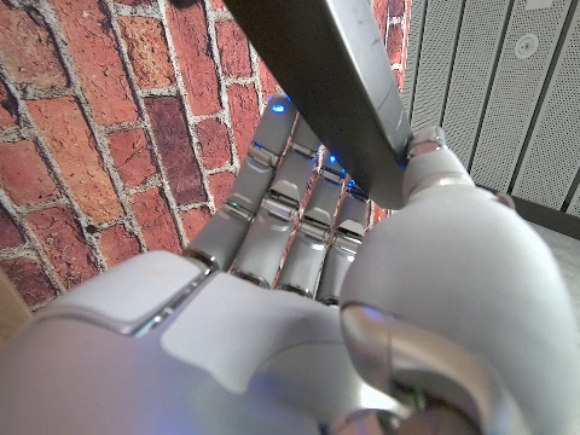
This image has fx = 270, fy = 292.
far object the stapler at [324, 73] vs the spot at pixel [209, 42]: The spot at pixel [209, 42].
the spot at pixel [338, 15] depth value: 73mm.
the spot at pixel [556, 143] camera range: 910mm.
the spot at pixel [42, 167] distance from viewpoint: 440mm.
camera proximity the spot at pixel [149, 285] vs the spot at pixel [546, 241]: The spot at pixel [149, 285].
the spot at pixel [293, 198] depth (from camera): 123mm.
